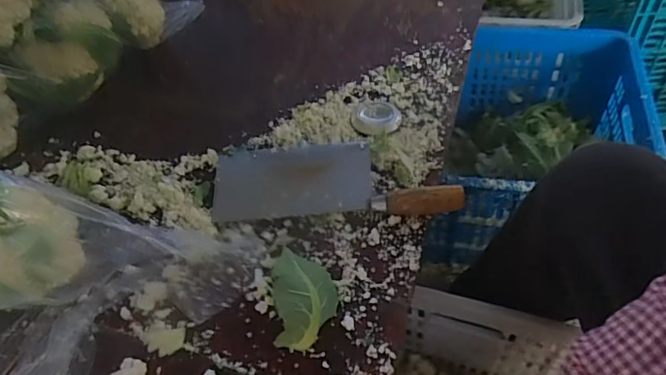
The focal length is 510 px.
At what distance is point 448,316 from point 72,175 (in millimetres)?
486

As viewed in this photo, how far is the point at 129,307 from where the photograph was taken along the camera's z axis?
50.2cm

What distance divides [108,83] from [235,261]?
0.339 m

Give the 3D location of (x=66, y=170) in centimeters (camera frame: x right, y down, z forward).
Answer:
(-32.4, -2.0, 61.6)

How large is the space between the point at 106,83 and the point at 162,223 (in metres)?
0.246

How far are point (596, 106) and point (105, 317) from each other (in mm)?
838

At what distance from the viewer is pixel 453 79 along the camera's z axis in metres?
0.679

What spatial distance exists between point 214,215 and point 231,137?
0.124 meters

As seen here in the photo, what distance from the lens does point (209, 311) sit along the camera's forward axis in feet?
1.630

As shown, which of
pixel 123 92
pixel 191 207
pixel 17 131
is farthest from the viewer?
pixel 123 92

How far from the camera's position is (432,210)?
21.06 inches

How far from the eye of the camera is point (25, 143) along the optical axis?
2.120 ft

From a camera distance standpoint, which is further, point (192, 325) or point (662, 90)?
point (662, 90)

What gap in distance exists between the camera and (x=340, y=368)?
45.2 centimetres

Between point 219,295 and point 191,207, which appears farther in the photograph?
point 191,207

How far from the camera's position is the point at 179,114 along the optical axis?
0.703 m

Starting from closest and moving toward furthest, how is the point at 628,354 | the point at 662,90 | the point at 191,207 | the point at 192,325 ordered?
the point at 628,354
the point at 192,325
the point at 191,207
the point at 662,90

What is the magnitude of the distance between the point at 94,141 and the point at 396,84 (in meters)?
0.404

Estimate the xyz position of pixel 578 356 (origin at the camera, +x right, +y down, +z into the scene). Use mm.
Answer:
(179, 123, 368)

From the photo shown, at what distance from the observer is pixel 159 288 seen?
1.684ft

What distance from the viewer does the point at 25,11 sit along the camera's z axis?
0.577 m

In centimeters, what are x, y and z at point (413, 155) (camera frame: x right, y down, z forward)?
(9.6, -3.8, 60.1)

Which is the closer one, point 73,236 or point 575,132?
point 73,236
